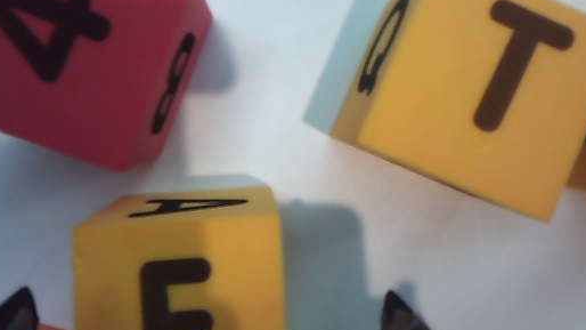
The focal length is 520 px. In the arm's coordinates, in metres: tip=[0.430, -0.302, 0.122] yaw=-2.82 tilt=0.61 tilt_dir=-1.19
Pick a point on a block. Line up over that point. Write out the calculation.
Block: at (72, 54)
Spot straight below the gripper: (221, 273)
Gap right in the image ≈ -0.037 m
Gap up in the image ≈ 0.051 m
Image right, in the arm's axes = (cos(yaw), sin(yaw)) = (cos(-2.82), sin(-2.82)) = (-0.949, -0.316)
Image up, in the arm's axes = (-sin(yaw), cos(yaw)) = (0.316, -0.949)
Move = gap right · image right + gap up · image up = -0.037 · (-0.949, -0.316) + 0.051 · (0.316, -0.949) = (0.051, -0.037) m
Target = tip + move = (0.430, -0.302) + (0.051, -0.037) = (0.481, -0.339) m
Distance to move = √(0.051² + (-0.037)²) = 0.063 m
Lined up already (within 0.02 m)? 0.063 ≥ 0.02, so no
